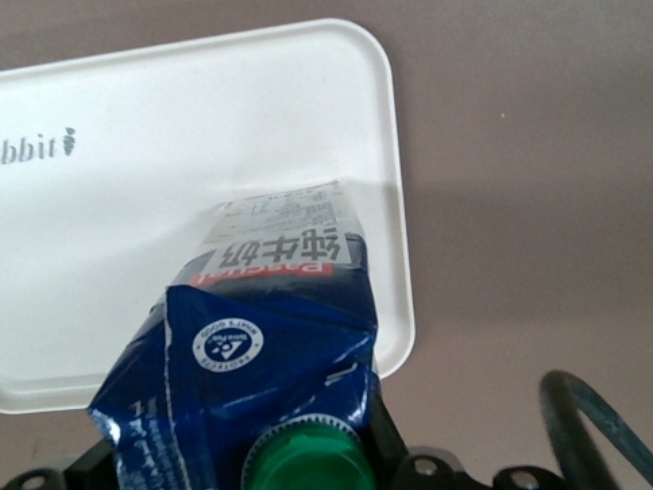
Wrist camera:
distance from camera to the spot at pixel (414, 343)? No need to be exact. 34 centimeters.
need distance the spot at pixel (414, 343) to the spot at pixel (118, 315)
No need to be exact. 19 centimeters.
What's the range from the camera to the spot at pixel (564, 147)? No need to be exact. 30 centimeters.
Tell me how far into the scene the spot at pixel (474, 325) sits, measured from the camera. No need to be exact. 34 centimeters.
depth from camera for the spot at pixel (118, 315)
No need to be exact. 33 centimeters.
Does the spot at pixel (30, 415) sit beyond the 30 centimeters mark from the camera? Yep.
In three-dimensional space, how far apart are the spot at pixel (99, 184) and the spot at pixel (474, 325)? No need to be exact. 25 centimeters.
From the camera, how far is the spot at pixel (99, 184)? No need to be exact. 31 centimeters.
